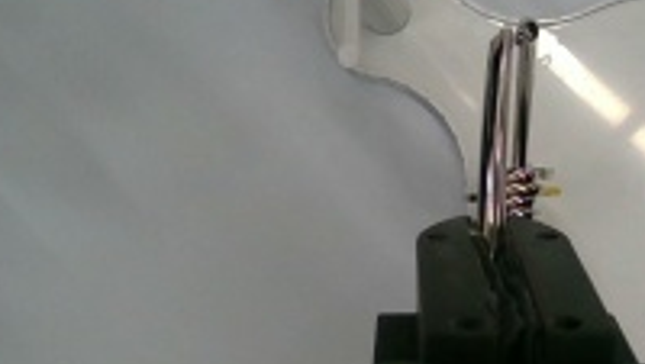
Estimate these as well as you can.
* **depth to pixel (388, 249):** 0.32 meters.
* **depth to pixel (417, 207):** 0.31 meters.
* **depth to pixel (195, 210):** 0.35 meters.
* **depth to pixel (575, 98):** 0.29 meters.
